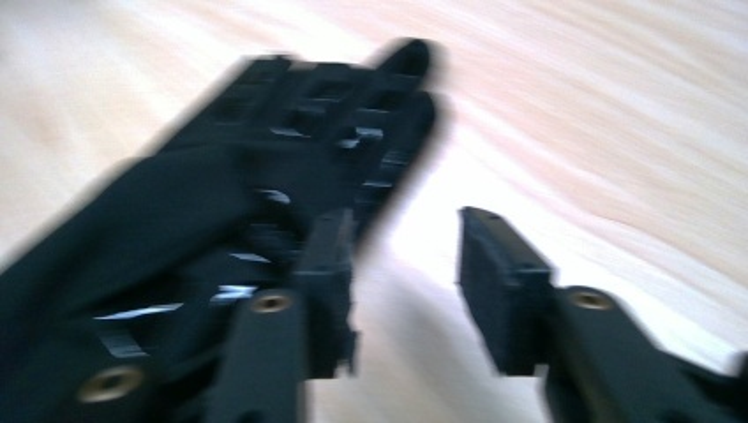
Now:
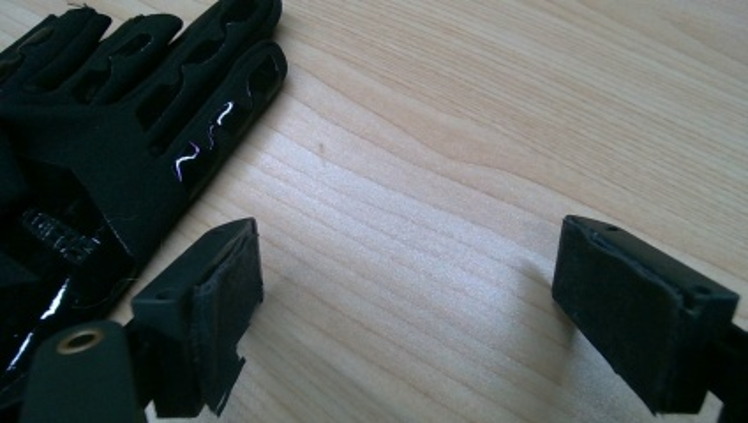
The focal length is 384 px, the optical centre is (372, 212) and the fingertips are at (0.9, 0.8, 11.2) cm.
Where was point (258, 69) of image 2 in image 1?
[423, 119]
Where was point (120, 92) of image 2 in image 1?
[316, 131]
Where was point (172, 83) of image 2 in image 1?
[354, 126]
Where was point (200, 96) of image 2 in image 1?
[375, 138]
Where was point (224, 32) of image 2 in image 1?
[395, 83]
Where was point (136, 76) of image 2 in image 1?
[324, 117]
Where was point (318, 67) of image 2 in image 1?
[470, 119]
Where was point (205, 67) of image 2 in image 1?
[379, 113]
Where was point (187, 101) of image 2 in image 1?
[366, 141]
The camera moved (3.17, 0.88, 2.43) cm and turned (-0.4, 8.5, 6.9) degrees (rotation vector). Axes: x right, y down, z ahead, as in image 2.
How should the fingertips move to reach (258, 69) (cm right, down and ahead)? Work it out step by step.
In image 1: (423, 119)
Lens distortion: small
Corrected for the turn = (423, 119) rotated by (0.4, -8.5, -6.9) degrees = (354, 115)
Parallax in x = 354 − 258 = 96 px
Pixels from centre = 354 − 372 = -18 px
Depth = (focal length × move right − pixels from centre × move ahead) / parallax = (384 × 3.17 − (-18) × 2.43) / 96 = (1217.28 − (-43.74)) / 96 = 1261.02 / 96 = 13.1 cm
Right of the camera = (x − centre x) × depth / focal length = (258 − 372) × 13.1 / 384 = -3.9 cm
Down from the camera = (y − centre y) × depth / focal length = (69 − 212) × 13.1 / 384 = -4.9 cm
Offset = (right, down, depth) − fingertips = (-3.9, -4.9, 13.1) − (0.9, 0.8, 11.2) = (-4.8, -5.7, 1.9) cm
Between the fingers? no
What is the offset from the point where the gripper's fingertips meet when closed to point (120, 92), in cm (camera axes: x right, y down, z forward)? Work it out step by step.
In image 1: (316, 131)
Lens distortion: small
Corrected for the turn = (316, 131) rotated by (0.4, -8.5, -6.9) degrees = (246, 136)
Parallax in x = 246 − 120 = 126 px
Pixels from centre = 246 − 372 = -126 px
Depth = (focal length × move right − pixels from centre × move ahead) / parallax = (384 × 3.17 − (-126) × 2.43) / 126 = (1217.28 − (-306.18)) / 126 = 1523.46 / 126 = 12.1 cm
Right of the camera = (x − centre x) × depth / focal length = (120 − 372) × 12.1 / 384 = -7.9 cm
Down from the camera = (y − centre y) × depth / focal length = (92 − 212) × 12.1 / 384 = -3.8 cm
Offset = (right, down, depth) − fingertips = (-7.9, -3.8, 12.1) − (0.9, 0.8, 11.2) = (-8.8, -4.6, 0.9) cm
Between the fingers? no
